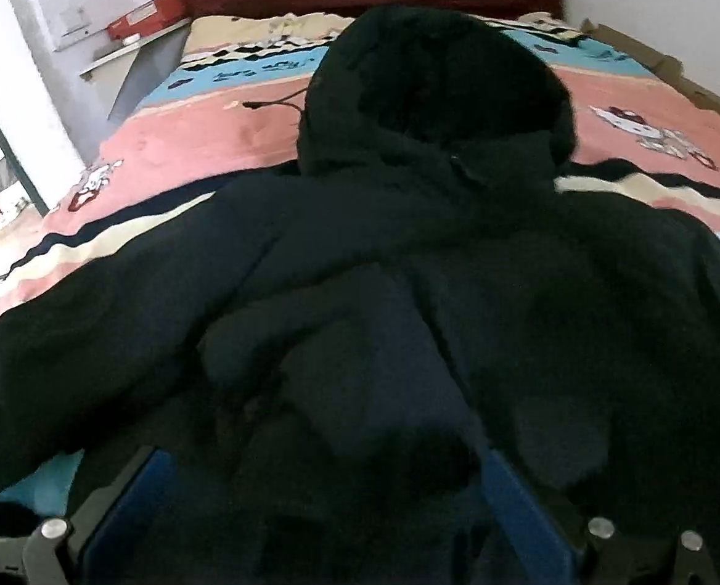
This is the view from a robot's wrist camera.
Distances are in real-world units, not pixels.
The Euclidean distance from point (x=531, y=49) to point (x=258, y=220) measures 41.8 in.
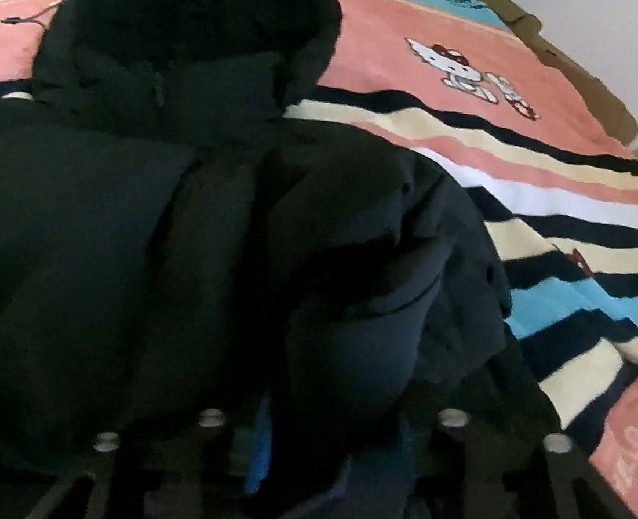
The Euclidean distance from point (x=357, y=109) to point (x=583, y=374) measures 13.8 in.
